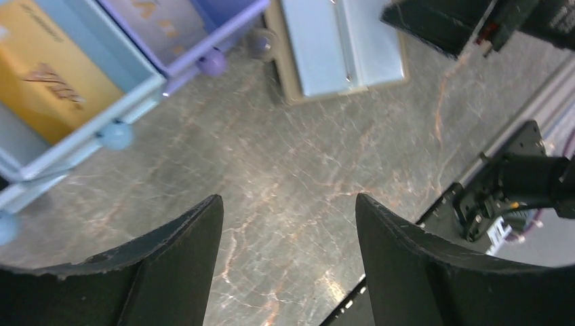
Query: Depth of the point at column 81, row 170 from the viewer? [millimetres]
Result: Approx. 195 mm
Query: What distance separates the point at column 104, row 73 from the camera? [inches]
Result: Approx. 7.6 in
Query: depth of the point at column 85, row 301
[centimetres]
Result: Approx. 5.1 cm
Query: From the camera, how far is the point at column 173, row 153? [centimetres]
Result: Approx. 22.0 cm
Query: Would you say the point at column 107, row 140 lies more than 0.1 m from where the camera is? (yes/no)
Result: Yes
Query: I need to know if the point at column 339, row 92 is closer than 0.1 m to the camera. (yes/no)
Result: No
